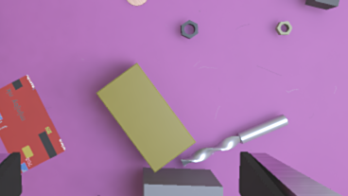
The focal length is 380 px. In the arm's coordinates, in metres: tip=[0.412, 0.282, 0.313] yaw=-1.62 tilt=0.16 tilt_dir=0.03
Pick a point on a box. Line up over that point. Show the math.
Box: pixel (146, 117)
Where the gripper would land: (132, 101)
Offset right in the image ≈ 0.012 m
Offset up in the image ≈ -0.014 m
Image right, in the arm's axes = (cos(yaw), sin(yaw)) = (cos(-1.62), sin(-1.62)) = (-0.049, -0.999)
Image up, in the arm's axes = (-sin(yaw), cos(yaw)) = (0.999, -0.049)
Move = offset right · image right + offset up · image up = 0.012 · (-0.049, -0.999) + (-0.014) · (0.999, -0.049) = (-0.015, -0.011) m
New position = tip + move = (0.412, 0.282) + (-0.015, -0.011) = (0.397, 0.271) m
Distance to move = √((-0.015)² + (-0.011)²) = 0.019 m
Lined up before moving (within 0.02 m)? 0.019 < 0.02, so yes
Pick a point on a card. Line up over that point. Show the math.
Card: pixel (23, 123)
Where the gripper would land: (132, 101)
Offset right in the image ≈ -0.110 m
Offset up in the image ≈ -0.025 m
Image right, in the arm's axes = (cos(yaw), sin(yaw)) = (cos(-1.62), sin(-1.62)) = (-0.049, -0.999)
Image up, in the arm's axes = (-sin(yaw), cos(yaw)) = (0.999, -0.049)
Move = offset right · image right + offset up · image up = -0.110 · (-0.049, -0.999) + (-0.025) · (0.999, -0.049) = (-0.020, 0.111) m
New position = tip + move = (0.412, 0.282) + (-0.020, 0.111) = (0.392, 0.393) m
Distance to move = √((-0.020)² + 0.111²) = 0.113 m
Lined up before moving (within 0.02 m)? 0.113 ≥ 0.02, so no
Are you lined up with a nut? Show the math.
Nut: pixel (191, 24)
Where the gripper would land: (132, 101)
Offset right in the image ≈ 0.057 m
Offset up in the image ≈ 0.073 m
Image right, in the arm's axes = (cos(yaw), sin(yaw)) = (cos(-1.62), sin(-1.62)) = (-0.049, -0.999)
Image up, in the arm's axes = (-sin(yaw), cos(yaw)) = (0.999, -0.049)
Move = offset right · image right + offset up · image up = 0.057 · (-0.049, -0.999) + 0.073 · (0.999, -0.049) = (0.070, -0.061) m
New position = tip + move = (0.412, 0.282) + (0.070, -0.061) = (0.482, 0.221) m
Distance to move = √(0.070² + (-0.061)²) = 0.093 m
Lined up (within 0.02 m)? 0.093 ≥ 0.02, so no
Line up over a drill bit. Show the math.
Drill bit: pixel (238, 138)
Where the gripper would land: (132, 101)
Offset right in the image ≈ 0.103 m
Offset up in the image ≈ -0.038 m
Image right, in the arm's axes = (cos(yaw), sin(yaw)) = (cos(-1.62), sin(-1.62)) = (-0.049, -0.999)
Image up, in the arm's axes = (-sin(yaw), cos(yaw)) = (0.999, -0.049)
Move = offset right · image right + offset up · image up = 0.103 · (-0.049, -0.999) + (-0.038) · (0.999, -0.049) = (-0.043, -0.101) m
New position = tip + move = (0.412, 0.282) + (-0.043, -0.101) = (0.369, 0.181) m
Distance to move = √((-0.043)² + (-0.101)²) = 0.110 m
Lined up before moving (within 0.02 m)? 0.110 ≥ 0.02, so no
